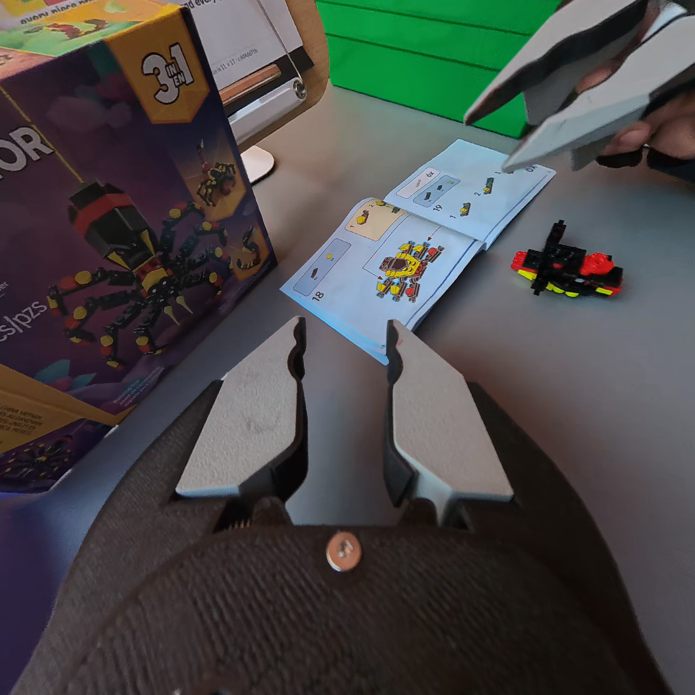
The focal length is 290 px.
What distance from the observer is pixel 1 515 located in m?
0.157

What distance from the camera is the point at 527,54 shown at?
0.553 ft

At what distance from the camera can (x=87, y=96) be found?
10.3 centimetres

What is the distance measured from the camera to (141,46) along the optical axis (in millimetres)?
109

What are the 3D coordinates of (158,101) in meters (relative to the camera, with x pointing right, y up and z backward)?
(-0.078, 0.101, -0.120)

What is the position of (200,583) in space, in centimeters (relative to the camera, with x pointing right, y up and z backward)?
(-2.3, -3.7, -4.6)

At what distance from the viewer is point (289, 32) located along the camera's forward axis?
0.233 metres

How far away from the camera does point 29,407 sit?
0.132 metres

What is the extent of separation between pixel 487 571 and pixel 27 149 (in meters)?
0.171

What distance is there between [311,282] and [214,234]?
0.233ft

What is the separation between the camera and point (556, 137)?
159 mm

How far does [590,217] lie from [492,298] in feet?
0.414

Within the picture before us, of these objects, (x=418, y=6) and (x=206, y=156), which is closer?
(x=206, y=156)

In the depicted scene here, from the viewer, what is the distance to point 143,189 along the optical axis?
130 millimetres

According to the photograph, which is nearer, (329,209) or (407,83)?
(329,209)

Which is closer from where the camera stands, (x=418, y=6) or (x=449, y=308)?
(x=449, y=308)

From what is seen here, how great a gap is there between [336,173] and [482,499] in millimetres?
316

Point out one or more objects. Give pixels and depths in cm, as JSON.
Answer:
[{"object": "open booklet", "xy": [406, 259], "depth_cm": 21.1}, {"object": "green bin", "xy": [413, 64], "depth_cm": 31.2}, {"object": "grey table", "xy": [545, 395], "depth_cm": 17.2}, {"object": "half-built model", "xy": [566, 269], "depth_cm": 19.3}]
